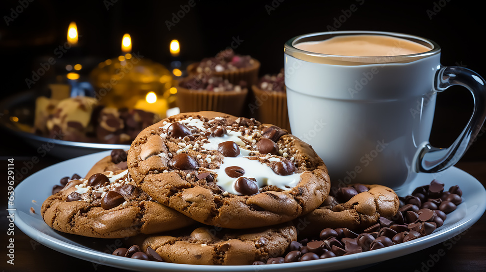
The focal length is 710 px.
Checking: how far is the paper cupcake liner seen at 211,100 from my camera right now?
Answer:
54.8 centimetres
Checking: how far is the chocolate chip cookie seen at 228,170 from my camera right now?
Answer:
33.1 centimetres
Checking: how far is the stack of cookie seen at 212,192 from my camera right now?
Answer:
32.0 centimetres
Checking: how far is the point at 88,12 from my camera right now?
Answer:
69.6 centimetres
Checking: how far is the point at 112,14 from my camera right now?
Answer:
69.7 centimetres
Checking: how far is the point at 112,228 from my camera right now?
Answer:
31.8 centimetres
